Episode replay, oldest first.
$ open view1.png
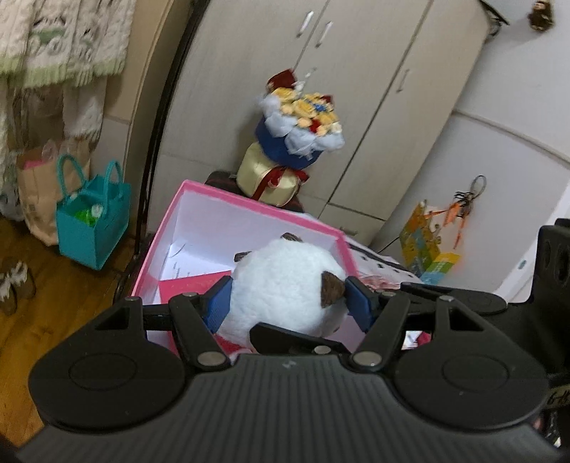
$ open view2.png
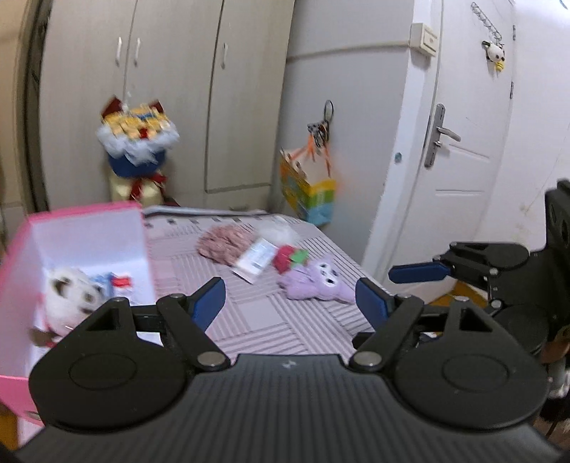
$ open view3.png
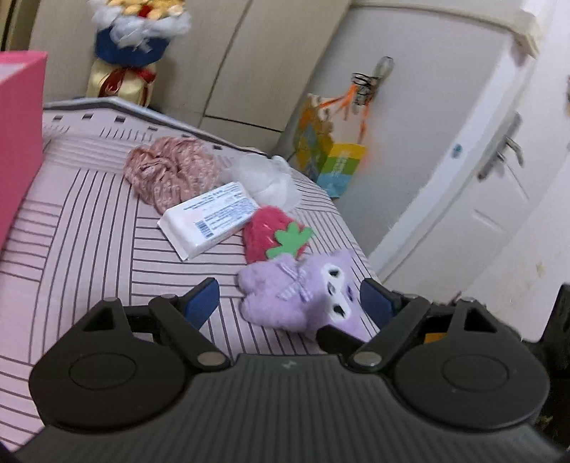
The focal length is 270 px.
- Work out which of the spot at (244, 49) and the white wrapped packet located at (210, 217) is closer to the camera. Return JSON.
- {"result": "white wrapped packet located at (210, 217)"}
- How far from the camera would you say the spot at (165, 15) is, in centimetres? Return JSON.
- {"result_cm": 41.2}
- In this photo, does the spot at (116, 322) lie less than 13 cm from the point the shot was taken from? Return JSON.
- {"result": true}
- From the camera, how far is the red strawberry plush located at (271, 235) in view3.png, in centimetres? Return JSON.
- {"result_cm": 22.4}
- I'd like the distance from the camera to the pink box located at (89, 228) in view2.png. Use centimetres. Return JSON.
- {"result_cm": 33.0}
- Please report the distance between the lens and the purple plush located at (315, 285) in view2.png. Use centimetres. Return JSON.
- {"result_cm": 40.7}
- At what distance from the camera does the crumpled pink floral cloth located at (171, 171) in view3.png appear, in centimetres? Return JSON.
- {"result_cm": 22.2}
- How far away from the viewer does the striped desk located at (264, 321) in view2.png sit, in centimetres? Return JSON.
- {"result_cm": 35.6}
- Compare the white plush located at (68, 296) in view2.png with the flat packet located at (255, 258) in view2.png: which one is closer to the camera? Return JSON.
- {"result": "white plush"}
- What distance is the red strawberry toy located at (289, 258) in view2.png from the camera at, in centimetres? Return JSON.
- {"result_cm": 45.1}
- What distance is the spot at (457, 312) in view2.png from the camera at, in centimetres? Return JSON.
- {"result_cm": 7.8}
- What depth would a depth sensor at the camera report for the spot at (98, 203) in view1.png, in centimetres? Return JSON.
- {"result_cm": 75.3}
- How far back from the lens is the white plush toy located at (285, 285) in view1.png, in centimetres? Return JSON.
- {"result_cm": 13.9}
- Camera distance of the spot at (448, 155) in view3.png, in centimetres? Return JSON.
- {"result_cm": 49.8}
